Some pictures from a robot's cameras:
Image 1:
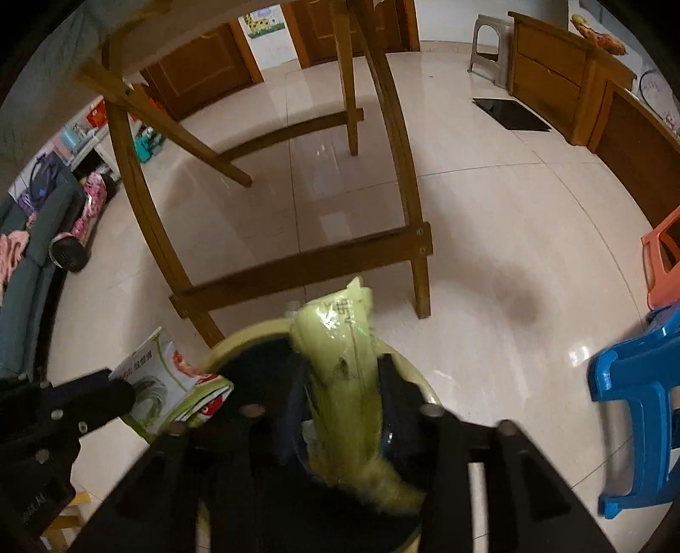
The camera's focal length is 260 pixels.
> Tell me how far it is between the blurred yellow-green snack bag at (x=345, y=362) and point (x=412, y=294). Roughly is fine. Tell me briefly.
About 0.38m.
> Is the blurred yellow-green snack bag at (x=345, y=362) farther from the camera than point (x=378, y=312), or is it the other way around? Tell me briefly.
Point (x=378, y=312) is further away.
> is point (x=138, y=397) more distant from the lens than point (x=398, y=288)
No
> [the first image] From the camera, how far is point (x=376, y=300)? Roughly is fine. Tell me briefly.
0.47m from the camera.
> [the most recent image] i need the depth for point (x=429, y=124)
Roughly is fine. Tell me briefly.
Looks like 0.70m.
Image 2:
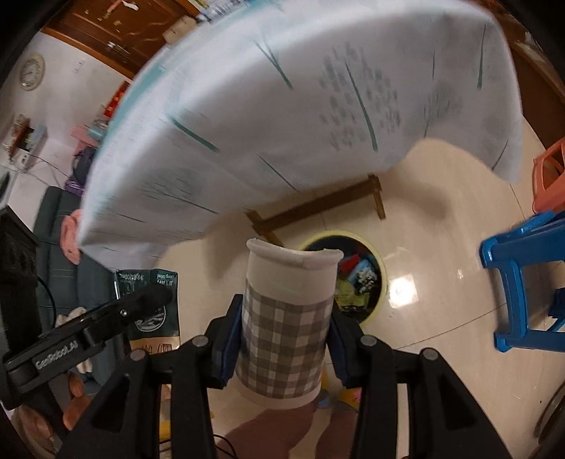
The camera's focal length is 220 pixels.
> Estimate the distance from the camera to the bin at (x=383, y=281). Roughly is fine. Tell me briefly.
0.41m, roughly.
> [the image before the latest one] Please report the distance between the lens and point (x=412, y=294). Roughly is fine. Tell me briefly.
Looks like 0.46m.
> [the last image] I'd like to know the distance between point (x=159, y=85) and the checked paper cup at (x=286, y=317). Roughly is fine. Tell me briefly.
I'd say 0.31m.
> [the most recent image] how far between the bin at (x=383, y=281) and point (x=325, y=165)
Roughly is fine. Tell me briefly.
Approximately 0.30m.
